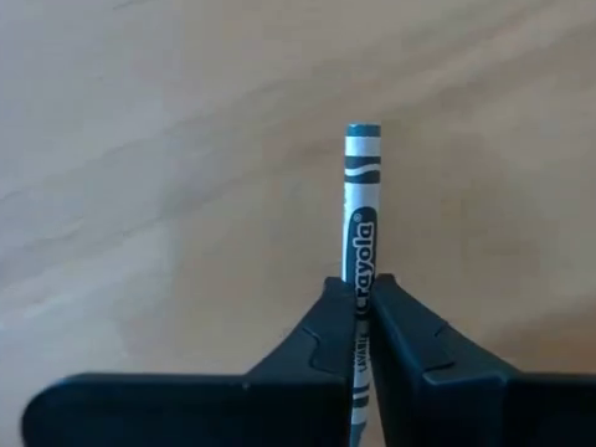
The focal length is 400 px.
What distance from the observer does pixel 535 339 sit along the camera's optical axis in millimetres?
115

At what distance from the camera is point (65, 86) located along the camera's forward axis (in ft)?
0.362

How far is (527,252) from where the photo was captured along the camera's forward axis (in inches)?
4.32

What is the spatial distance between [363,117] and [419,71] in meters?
0.018

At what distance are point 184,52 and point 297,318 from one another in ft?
0.260

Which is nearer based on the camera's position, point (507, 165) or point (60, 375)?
point (507, 165)

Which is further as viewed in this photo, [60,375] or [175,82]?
[60,375]

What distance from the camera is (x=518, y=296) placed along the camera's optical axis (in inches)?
4.43

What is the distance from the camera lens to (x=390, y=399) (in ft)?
0.240

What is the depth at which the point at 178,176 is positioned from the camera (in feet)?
0.371

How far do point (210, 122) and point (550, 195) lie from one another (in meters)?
0.095

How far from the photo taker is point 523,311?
0.113 meters

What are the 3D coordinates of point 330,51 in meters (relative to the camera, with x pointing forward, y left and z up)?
(0.103, -0.009, 0.044)

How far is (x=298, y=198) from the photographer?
0.367ft

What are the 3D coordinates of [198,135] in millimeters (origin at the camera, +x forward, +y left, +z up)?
(110, 27, 24)

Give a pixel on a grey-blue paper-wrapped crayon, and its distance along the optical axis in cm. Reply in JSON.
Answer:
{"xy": [360, 205], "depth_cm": 9.4}

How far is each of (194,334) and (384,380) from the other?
0.066 metres

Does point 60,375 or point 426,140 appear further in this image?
point 60,375
